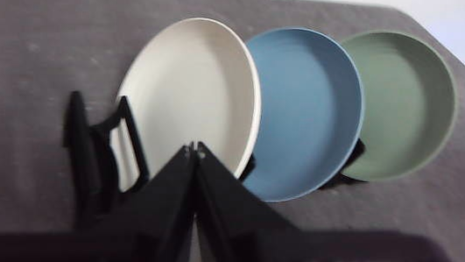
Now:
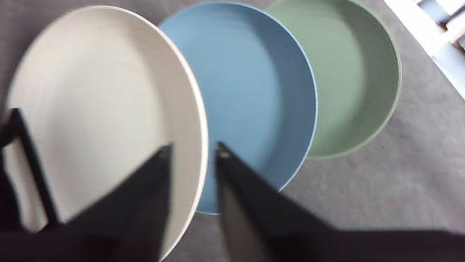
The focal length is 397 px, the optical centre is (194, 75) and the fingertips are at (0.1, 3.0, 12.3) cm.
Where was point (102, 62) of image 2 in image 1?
[187, 65]
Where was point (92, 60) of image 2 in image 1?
[180, 64]
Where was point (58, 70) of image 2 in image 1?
[155, 75]
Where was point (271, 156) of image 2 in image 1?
[326, 155]
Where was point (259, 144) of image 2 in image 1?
[316, 144]
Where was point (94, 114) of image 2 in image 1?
[178, 106]
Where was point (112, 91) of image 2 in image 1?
[193, 86]
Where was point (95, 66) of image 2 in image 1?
[181, 69]
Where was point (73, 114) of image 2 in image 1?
[163, 108]
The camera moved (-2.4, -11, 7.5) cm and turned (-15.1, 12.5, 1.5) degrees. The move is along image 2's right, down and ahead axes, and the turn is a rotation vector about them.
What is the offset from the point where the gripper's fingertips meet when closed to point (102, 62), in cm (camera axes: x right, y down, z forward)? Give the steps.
Same point in image 1: (187, 65)
Lens distortion: small
With the camera's turn undone = (187, 65) rotated by (15.1, -12.5, -1.5) degrees = (94, -44)
Disparity in y = -44 − 62 = -106 px
Pixels from centre = -44 − 75 = -119 px
Depth = (focal length × move down − pixels from centre × move ahead) / disparity = (397 × (-11) − (-119) × 7.5) / (-106) = (-4367 − (-892.5)) / (-106) = -3474.5 / (-106) = 32.8 cm
Right of the camera = (x − centre x) × depth / focal length = (102 − 194) × 32.8 / 397 = -7.6 cm
Down from the camera = (y − centre y) × depth / focal length = (62 − 75) × 32.8 / 397 = -1.1 cm
From the fingertips = (right, down, depth) − fingertips = (-7.6, -1.1, 32.8) − (0.1, 3.0, 12.3) = (-7.7, -4.1, 20.5) cm
Would the fingertips close on that exact spot? no
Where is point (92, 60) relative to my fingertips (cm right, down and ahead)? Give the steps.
Same point in image 1: (180, 64)
Lens distortion: small
With the camera's turn undone = (180, 64) rotated by (15.1, -12.5, -1.5) degrees = (86, -45)
Disparity in y = -45 − 60 = -105 px
Pixels from centre = -45 − 75 = -120 px
Depth = (focal length × move down − pixels from centre × move ahead) / disparity = (397 × (-11) − (-120) × 7.5) / (-105) = (-4367 − (-900)) / (-105) = -3467 / (-105) = 33.0 cm
Right of the camera = (x − centre x) × depth / focal length = (92 − 194) × 33.0 / 397 = -8.5 cm
Down from the camera = (y − centre y) × depth / focal length = (60 − 75) × 33.0 / 397 = -1.2 cm
From the fingertips = (right, down, depth) − fingertips = (-8.5, -1.2, 33.0) − (0.1, 3.0, 12.3) = (-8.6, -4.2, 20.7) cm
Would the fingertips close on that exact spot? no
